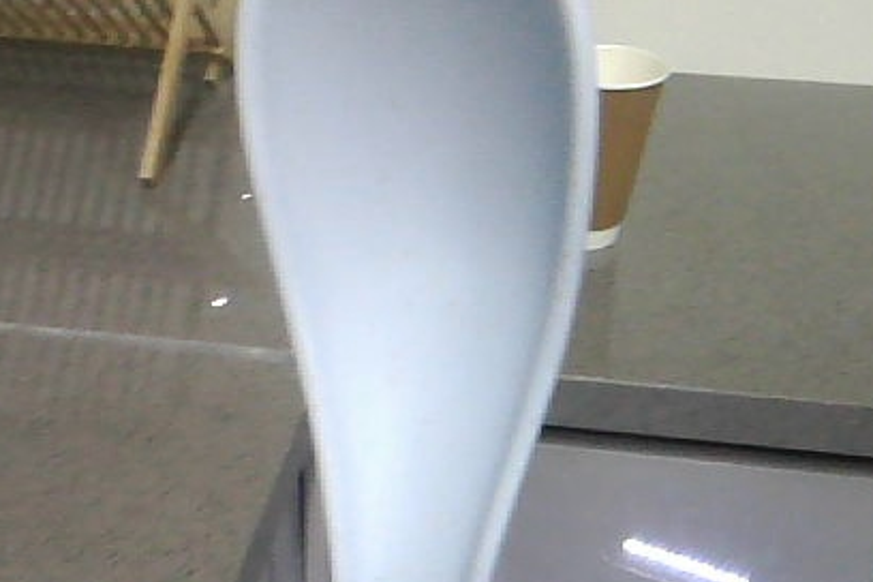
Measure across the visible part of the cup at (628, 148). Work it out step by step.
Actual size ≈ 12.3 cm
Opposite edges: (625, 214), (635, 48)
Size in pixels = √((635 − 625)² + (214 − 48)²) = 166 px
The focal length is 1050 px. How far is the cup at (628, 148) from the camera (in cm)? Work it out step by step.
Depth = focal length × actual size ÷ size in pixels = 1050 × 12.3 ÷ 166 = 77.8 cm
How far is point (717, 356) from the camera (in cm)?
69.9
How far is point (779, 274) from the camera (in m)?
0.788
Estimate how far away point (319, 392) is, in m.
0.114
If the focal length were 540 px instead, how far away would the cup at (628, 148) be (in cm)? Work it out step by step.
Depth = focal length × actual size ÷ size in pixels = 540 × 12.3 ÷ 166 = 40.0 cm
